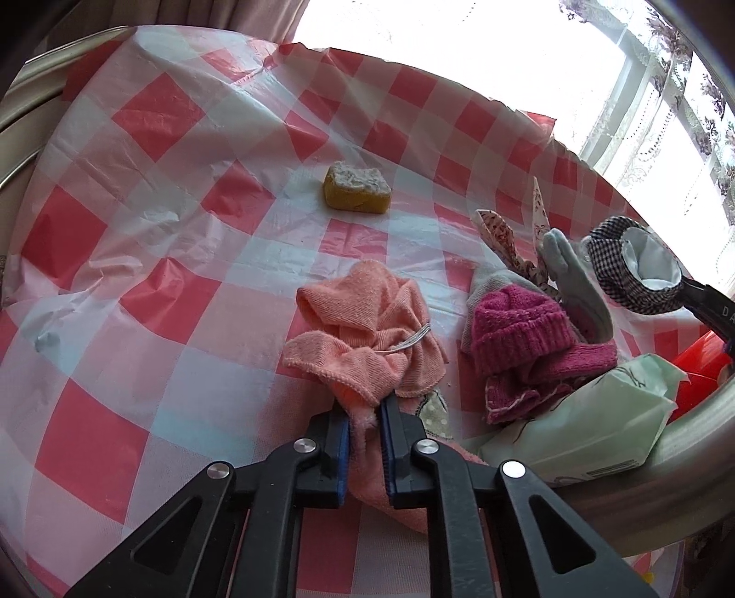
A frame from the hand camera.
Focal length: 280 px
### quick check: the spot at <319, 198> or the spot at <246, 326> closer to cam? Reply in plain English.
In the comparison between the spot at <319, 198> and the spot at <246, 326>, the closer to the camera is the spot at <246, 326>.

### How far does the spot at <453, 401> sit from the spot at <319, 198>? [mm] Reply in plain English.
Going straight from the spot at <319, 198> to the spot at <453, 401> covers 224 mm.

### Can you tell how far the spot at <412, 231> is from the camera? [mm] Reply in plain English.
The image puts the spot at <412, 231> at a depth of 276 mm.

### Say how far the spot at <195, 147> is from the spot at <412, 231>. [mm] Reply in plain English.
distance from the spot at <195, 147> to the spot at <412, 231> is roughly 217 mm

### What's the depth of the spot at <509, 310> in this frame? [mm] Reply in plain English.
The spot at <509, 310> has a depth from the camera of 144 mm.

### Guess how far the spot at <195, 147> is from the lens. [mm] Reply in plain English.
In camera coordinates, the spot at <195, 147> has a depth of 159 mm.

